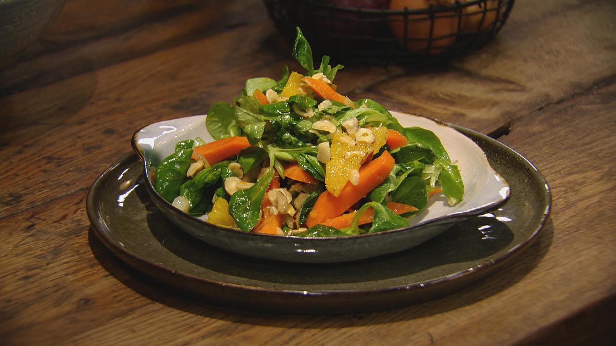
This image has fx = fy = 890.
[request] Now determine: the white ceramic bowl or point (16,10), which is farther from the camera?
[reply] Point (16,10)
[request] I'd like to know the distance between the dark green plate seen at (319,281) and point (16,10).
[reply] 34.1 cm
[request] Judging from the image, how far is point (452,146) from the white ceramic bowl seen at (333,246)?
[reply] 14.9 cm
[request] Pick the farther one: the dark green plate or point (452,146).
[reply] Point (452,146)
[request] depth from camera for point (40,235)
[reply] 58.8 cm
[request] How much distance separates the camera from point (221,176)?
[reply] 54.8 cm
